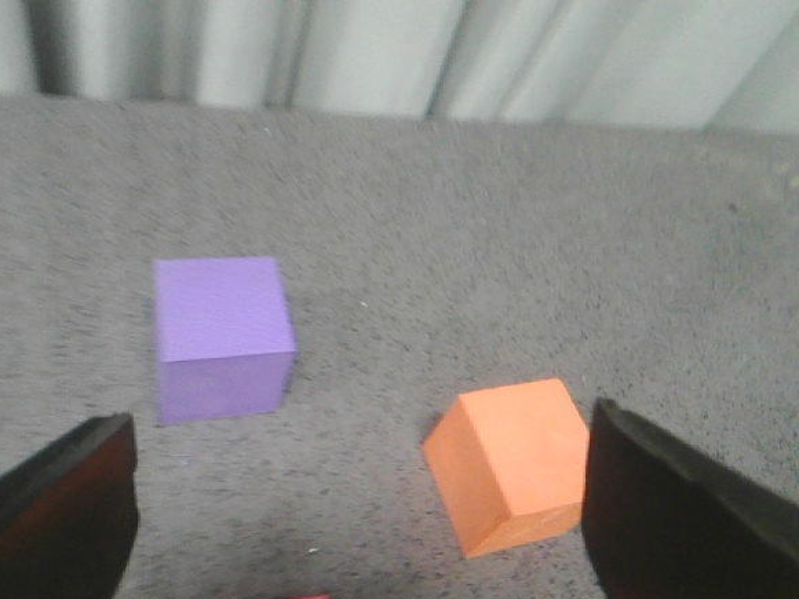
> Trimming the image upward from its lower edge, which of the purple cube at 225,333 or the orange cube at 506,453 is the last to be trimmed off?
the purple cube
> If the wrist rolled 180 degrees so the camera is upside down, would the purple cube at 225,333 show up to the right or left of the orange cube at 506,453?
right
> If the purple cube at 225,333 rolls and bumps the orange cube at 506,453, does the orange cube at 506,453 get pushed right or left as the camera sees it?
right
